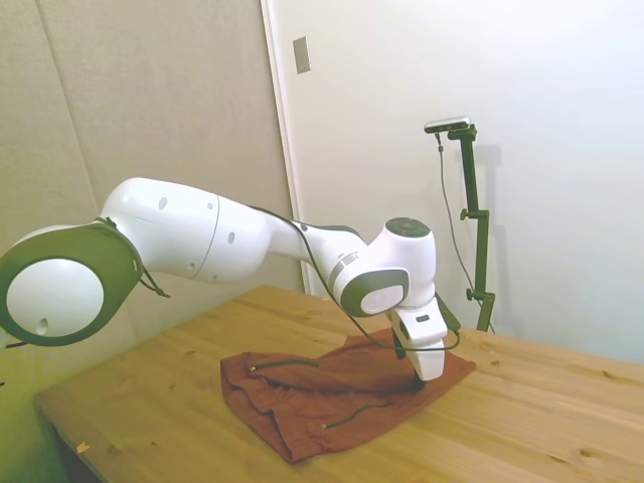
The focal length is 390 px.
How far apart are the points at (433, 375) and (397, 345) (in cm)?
15.8
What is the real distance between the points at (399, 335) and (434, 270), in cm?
17.1
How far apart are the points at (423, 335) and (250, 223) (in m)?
0.331
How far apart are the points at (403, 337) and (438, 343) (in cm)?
9.1
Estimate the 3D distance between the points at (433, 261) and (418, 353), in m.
0.150
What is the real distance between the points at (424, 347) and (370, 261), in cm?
17.3
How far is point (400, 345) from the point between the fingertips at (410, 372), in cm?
5.5
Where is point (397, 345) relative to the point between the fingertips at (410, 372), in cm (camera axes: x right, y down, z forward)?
-2.2, -5.1, 1.2
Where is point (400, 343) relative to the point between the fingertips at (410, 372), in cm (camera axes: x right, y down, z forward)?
-1.6, -5.6, 1.1
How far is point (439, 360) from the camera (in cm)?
63.3
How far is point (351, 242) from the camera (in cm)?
64.2
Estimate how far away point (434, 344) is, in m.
0.629
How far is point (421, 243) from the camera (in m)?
0.583
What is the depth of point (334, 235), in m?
0.657
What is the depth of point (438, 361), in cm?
63.3
